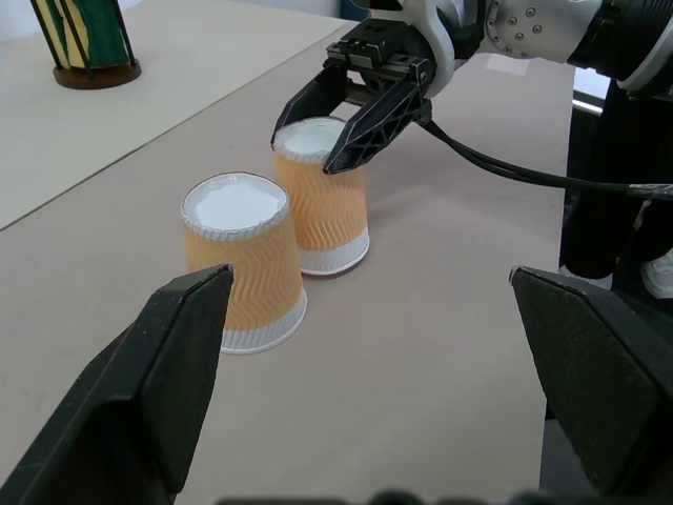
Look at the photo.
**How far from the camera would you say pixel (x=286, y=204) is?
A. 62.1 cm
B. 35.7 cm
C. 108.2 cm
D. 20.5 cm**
D

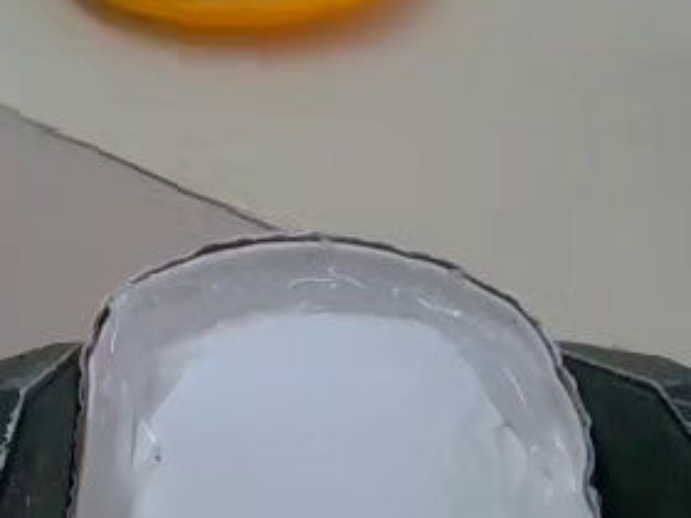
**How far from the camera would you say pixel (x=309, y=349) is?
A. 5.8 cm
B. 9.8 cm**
B

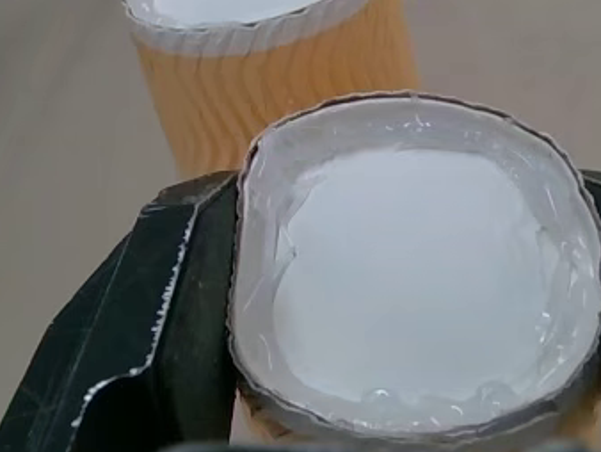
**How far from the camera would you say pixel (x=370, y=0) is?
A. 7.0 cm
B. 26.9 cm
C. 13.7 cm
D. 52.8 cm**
C

